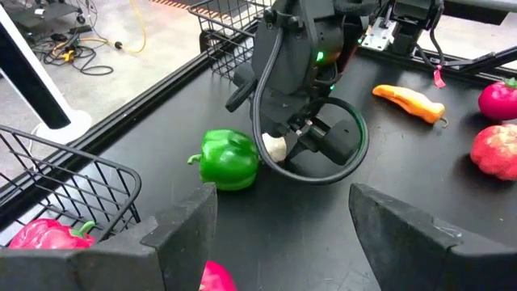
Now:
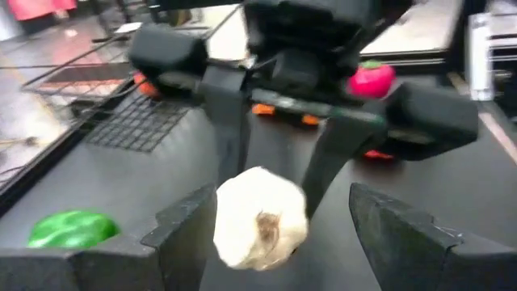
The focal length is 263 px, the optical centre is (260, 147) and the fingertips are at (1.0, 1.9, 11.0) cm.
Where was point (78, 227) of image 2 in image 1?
[231, 143]
